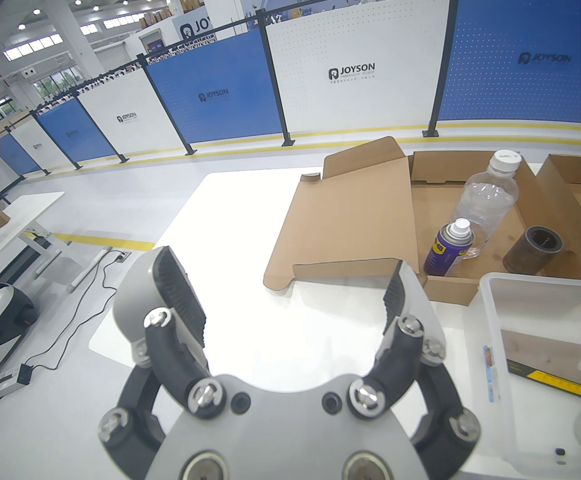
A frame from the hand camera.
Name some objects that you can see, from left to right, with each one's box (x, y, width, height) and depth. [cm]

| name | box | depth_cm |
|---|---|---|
| blue partition panel | [38, 98, 77, 64] | 329.5 |
| white partition panel | [79, 70, 104, 84] | 277.7 |
| white table | [89, 168, 437, 310] | 35.1 |
| blue partition panel | [148, 30, 133, 113] | 228.5 |
| open cardboard box | [263, 137, 318, 168] | 42.7 |
| white partition panel | [267, 0, 181, 131] | 177.7 |
| blue spray can | [424, 218, 50, 58] | 28.6 |
| clear plastic bottle | [450, 150, 72, 109] | 26.8 |

